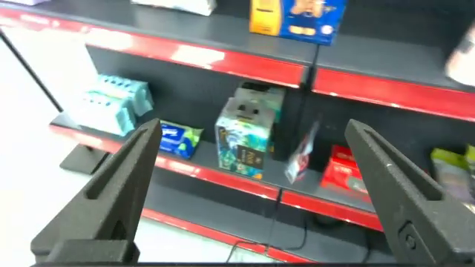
Can you tell me if the teal box near (x=245, y=122) is narrow enough for a gripper that opens to 30 cm?
A. Yes
B. No
A
What displacement of the teal box near (x=245, y=122), in camera-frame left/right, up/down and forward/back, would make it coincide with the red box near (x=342, y=179)?
A. right by 26.3 cm, down by 15.1 cm, forward by 4.8 cm
B. right by 26.3 cm, up by 15.1 cm, forward by 4.8 cm
C. left by 26.3 cm, up by 15.1 cm, forward by 4.8 cm
D. left by 26.3 cm, down by 15.1 cm, forward by 4.8 cm
A
